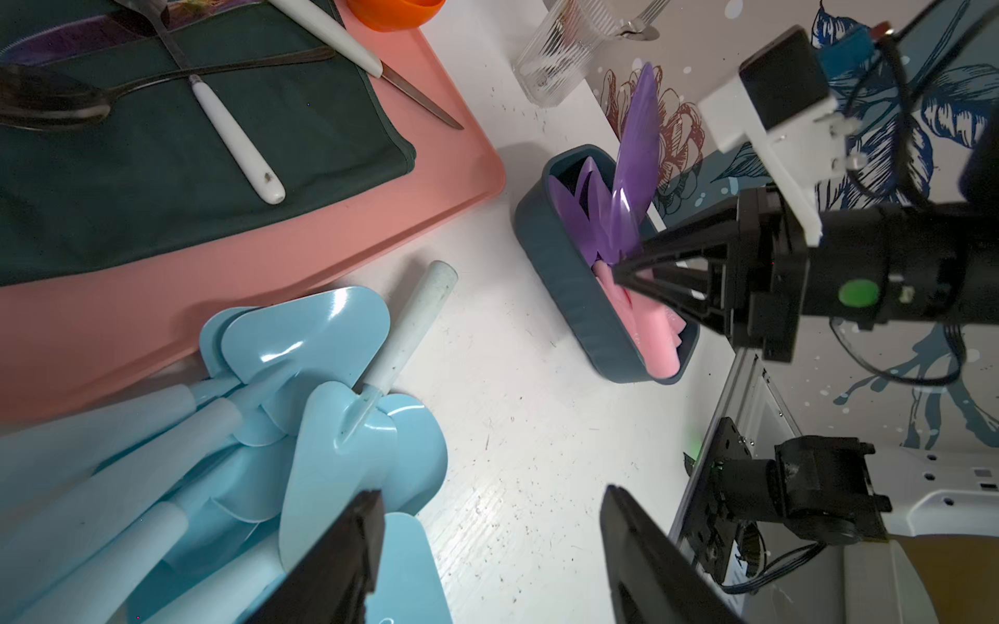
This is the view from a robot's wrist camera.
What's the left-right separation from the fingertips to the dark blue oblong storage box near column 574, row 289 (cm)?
7.9cm right to line up with the dark blue oblong storage box near column 574, row 289.
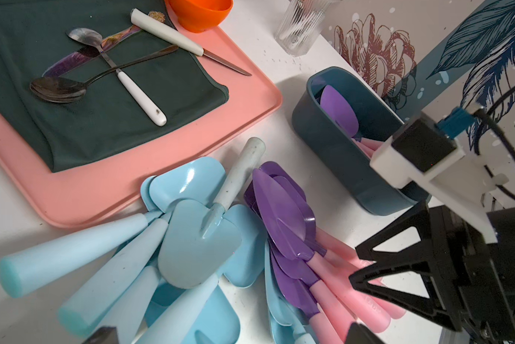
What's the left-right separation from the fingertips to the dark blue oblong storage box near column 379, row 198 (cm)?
21.5cm right to line up with the dark blue oblong storage box near column 379, row 198.
